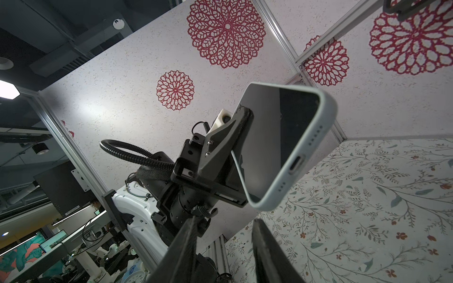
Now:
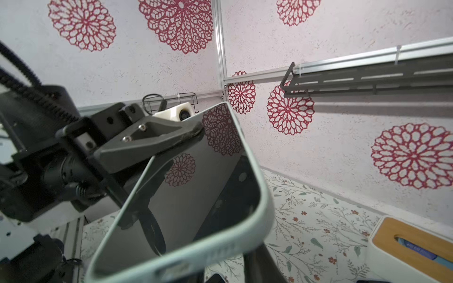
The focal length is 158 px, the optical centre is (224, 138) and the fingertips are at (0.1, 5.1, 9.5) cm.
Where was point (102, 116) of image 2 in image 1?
[184, 152]
